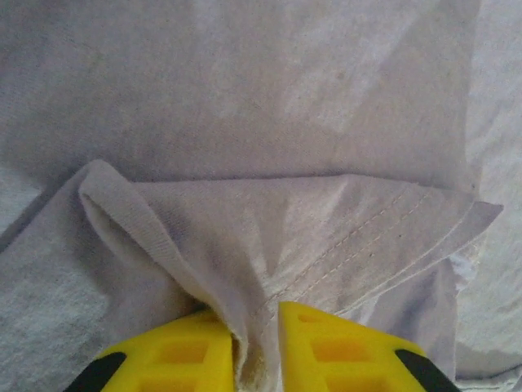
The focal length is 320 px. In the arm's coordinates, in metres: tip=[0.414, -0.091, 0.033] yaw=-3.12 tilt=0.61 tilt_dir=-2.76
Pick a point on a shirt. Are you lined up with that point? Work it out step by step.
Shirt: pixel (285, 98)
Going straight down, the gripper lands at: (255, 315)
Gap right in the image ≈ 0.015 m
Gap up in the image ≈ 0.062 m
Image right, in the arm's axes = (cos(yaw), sin(yaw)) = (cos(-3.12), sin(-3.12)) = (-1.000, -0.022)
Image up, in the arm's axes = (-sin(yaw), cos(yaw)) = (0.022, -1.000)
Move = gap right × image right + gap up × image up = 0.015 × (-1.000, -0.022) + 0.062 × (0.022, -1.000) = (-0.014, -0.062) m
Goal = tip + move = (0.414, -0.091) + (-0.014, -0.062) = (0.400, -0.153) m
Length of the move = √((-0.014)² + (-0.062)²) = 0.064 m
Lined up (within 0.02 m)? 0.064 ≥ 0.02, so no
